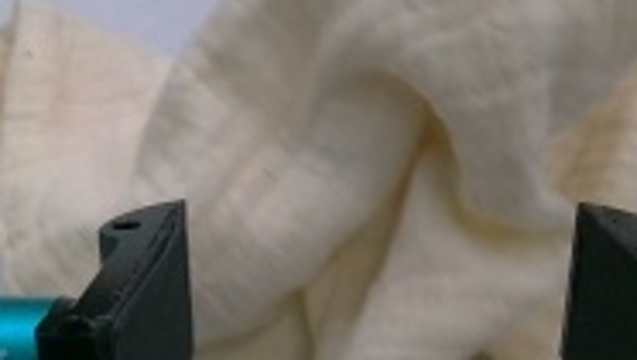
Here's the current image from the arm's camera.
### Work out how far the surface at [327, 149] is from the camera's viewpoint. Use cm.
About 15.0 cm.

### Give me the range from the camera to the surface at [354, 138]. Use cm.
Its depth is about 14.8 cm.

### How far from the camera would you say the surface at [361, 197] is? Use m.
Approximately 0.151 m.

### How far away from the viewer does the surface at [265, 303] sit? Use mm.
Maybe 160 mm.

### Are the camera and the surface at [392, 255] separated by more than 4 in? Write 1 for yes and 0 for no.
1

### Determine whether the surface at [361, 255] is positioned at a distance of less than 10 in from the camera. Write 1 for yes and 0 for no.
1

